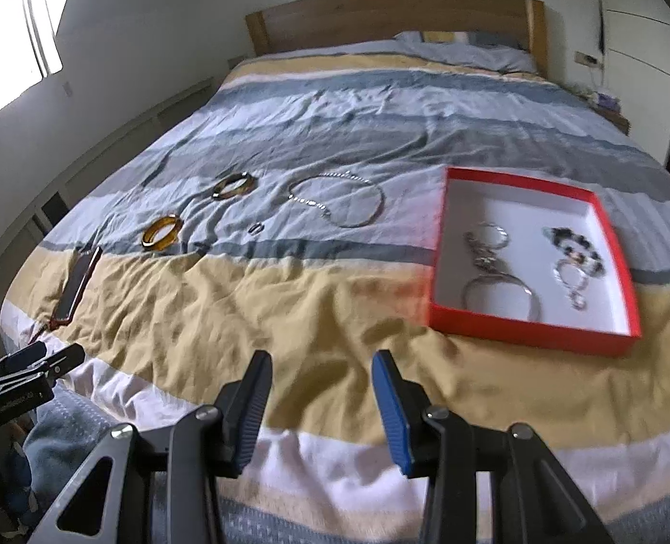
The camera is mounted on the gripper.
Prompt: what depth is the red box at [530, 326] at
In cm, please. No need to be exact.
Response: around 18 cm

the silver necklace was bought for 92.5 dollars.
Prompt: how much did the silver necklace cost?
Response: it cost 92.5 dollars.

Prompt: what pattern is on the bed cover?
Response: wide stripes

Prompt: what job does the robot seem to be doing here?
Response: it looks like it's sorting jewelry into a box.

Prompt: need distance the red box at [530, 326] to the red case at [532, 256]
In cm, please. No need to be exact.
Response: around 11 cm

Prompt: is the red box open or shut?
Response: open

